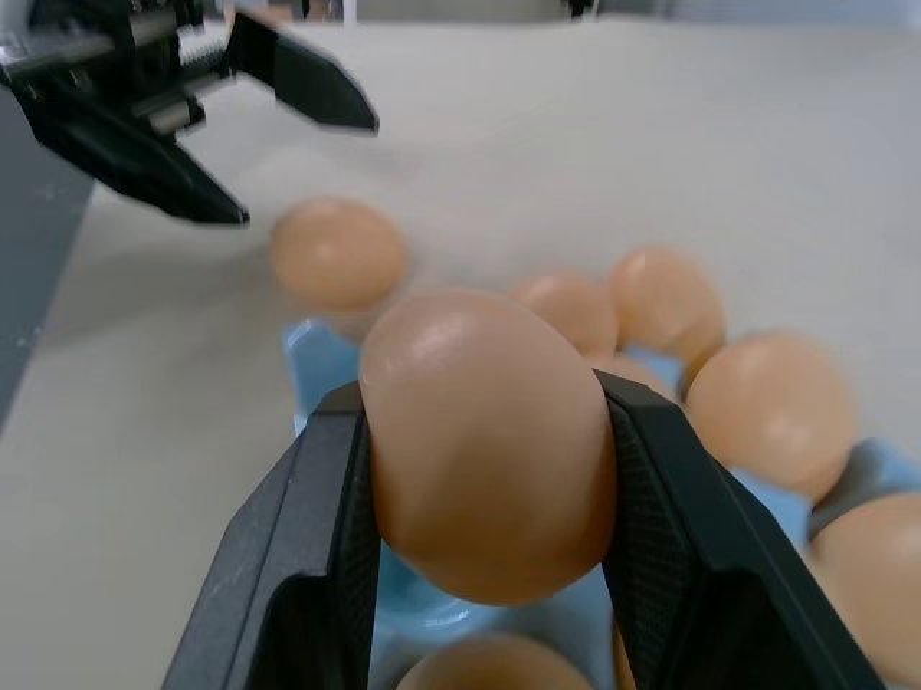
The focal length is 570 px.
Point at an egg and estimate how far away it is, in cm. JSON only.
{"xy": [494, 473], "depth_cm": 7.0}
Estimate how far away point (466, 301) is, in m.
0.08
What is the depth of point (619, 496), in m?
0.07
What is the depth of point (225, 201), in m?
0.17
